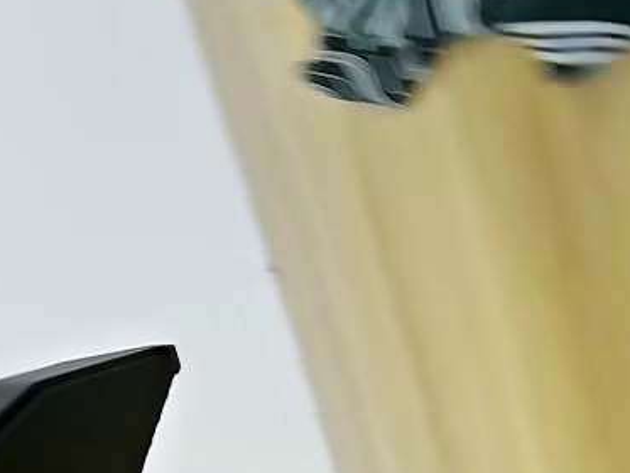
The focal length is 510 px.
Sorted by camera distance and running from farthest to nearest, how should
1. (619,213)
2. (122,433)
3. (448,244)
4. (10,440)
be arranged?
1. (448,244)
2. (619,213)
3. (122,433)
4. (10,440)

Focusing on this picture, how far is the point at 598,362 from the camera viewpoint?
187 millimetres

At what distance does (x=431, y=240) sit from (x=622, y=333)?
0.452 feet

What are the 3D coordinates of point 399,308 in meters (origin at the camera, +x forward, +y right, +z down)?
(0.370, 0.062, 0.053)

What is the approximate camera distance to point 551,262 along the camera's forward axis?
0.669 ft

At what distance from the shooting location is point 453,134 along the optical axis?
10.06 inches

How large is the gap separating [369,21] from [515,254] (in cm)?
16.2

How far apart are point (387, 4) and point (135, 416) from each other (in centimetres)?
25.9

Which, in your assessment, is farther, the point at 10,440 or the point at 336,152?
the point at 336,152

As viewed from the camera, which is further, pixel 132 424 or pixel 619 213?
pixel 619 213

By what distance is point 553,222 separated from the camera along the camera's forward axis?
0.654 feet

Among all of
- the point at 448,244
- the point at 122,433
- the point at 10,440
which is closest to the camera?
the point at 10,440

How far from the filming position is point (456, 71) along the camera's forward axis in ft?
0.796

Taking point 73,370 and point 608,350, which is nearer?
point 73,370

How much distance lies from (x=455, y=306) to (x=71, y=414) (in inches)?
9.68

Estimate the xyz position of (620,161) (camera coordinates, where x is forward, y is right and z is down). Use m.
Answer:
(0.163, 0.102, -0.026)

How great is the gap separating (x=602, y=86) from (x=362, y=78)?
18.6cm

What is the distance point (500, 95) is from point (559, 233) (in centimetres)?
6.4

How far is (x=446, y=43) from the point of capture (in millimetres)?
245

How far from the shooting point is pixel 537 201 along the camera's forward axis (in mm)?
205

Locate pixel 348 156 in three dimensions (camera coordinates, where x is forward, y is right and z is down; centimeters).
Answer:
(39.4, 2.6, -5.9)

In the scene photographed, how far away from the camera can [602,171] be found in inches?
6.73

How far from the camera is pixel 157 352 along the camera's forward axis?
0.309 feet
